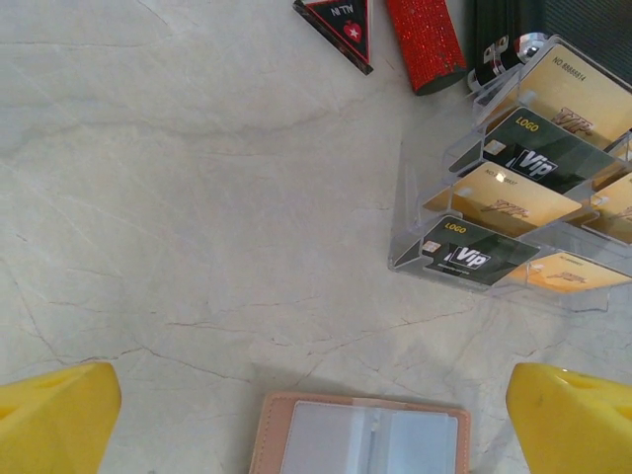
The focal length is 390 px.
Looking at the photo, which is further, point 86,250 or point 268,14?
point 268,14

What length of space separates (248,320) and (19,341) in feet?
0.35

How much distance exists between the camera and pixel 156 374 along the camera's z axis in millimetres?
194

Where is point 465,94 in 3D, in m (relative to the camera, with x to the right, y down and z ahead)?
(0.132, -0.122, 0.328)

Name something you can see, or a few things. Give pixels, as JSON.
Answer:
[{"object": "clear tray", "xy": [405, 197]}]

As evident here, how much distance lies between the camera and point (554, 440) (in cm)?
7.8

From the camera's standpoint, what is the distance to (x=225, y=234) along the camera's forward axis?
22.0 centimetres

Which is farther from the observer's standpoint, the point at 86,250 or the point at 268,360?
the point at 268,360

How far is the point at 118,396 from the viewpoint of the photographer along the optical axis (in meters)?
0.09

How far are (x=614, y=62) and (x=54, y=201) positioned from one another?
402mm

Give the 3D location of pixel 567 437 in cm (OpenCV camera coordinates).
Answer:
(5.0, 3.8, 7.4)

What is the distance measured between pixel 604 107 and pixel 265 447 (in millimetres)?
263

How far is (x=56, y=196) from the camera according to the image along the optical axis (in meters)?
0.19

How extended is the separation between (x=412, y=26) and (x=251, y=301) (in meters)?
0.23

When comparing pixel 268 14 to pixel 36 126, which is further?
pixel 268 14

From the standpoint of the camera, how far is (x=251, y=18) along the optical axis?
0.821 ft

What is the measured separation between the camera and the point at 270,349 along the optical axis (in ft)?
0.72

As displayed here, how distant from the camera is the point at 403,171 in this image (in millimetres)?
284
